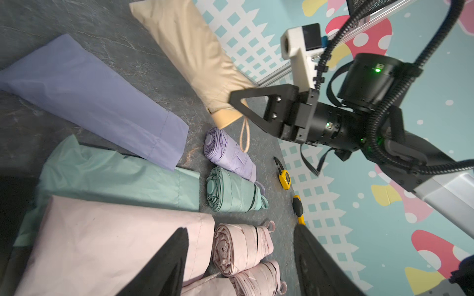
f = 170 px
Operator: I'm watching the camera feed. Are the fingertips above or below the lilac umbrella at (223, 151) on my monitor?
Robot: below
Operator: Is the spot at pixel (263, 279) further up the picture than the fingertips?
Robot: no
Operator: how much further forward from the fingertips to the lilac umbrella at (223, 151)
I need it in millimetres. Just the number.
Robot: 216
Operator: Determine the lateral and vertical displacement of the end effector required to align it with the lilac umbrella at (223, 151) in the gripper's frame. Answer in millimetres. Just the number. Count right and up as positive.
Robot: -31, -68
